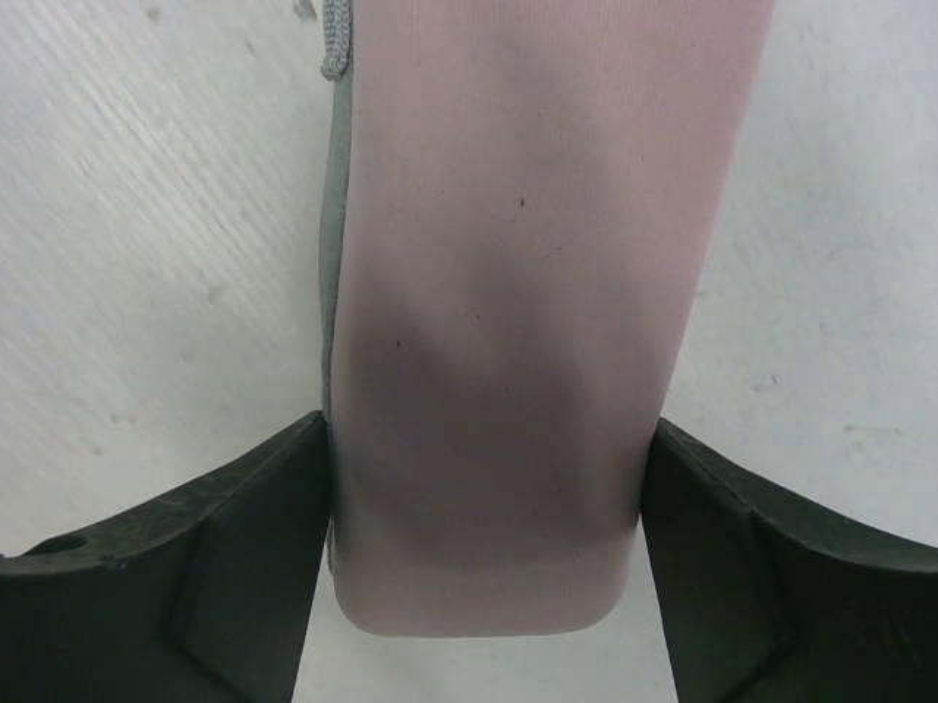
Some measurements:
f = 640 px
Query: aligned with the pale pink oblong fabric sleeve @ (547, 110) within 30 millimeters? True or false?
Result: False
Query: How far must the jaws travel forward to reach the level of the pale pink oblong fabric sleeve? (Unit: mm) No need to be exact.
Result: 14 millimeters
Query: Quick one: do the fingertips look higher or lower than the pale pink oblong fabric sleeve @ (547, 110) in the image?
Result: Lower
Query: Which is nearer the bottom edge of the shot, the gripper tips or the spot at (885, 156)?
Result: The gripper tips
